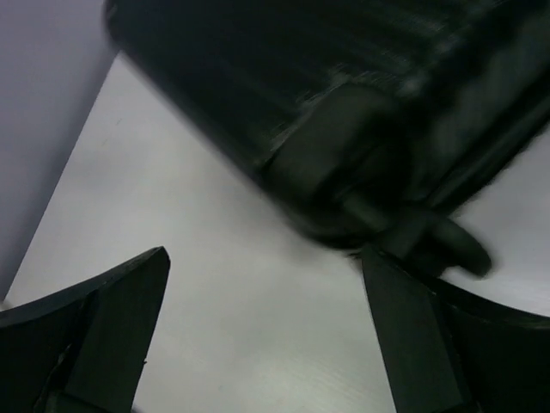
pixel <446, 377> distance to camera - 77 millimeters.
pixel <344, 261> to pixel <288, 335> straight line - 99 millimeters.
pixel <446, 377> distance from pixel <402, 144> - 113 millimeters.
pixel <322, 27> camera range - 194 millimeters.
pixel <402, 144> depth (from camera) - 164 millimeters.
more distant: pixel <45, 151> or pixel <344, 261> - Pixel <45, 151>.
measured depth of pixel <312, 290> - 364 millimeters.
